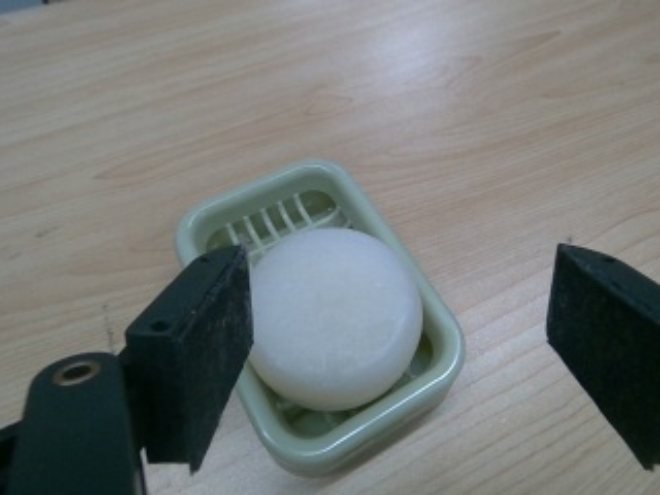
**Question:** Between the spot at pixel (163, 339) and the spot at pixel (636, 215), which is further from where the shot was taken?
**Answer:** The spot at pixel (636, 215).

**Question:** At what distance from the camera does the spot at pixel (518, 425) appear?
**Answer:** 7.1 in.

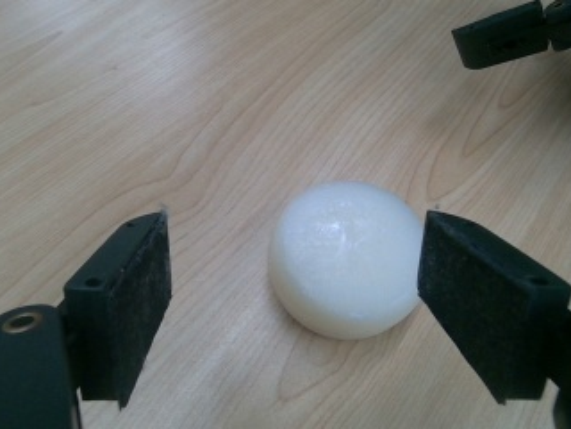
**Question:** Between the spot at pixel (24, 217) and the spot at pixel (154, 233), which is further from where the shot was taken?
**Answer:** The spot at pixel (24, 217).

**Question:** At what distance from the camera does the spot at pixel (291, 236) appear?
**Answer:** 6.2 in.

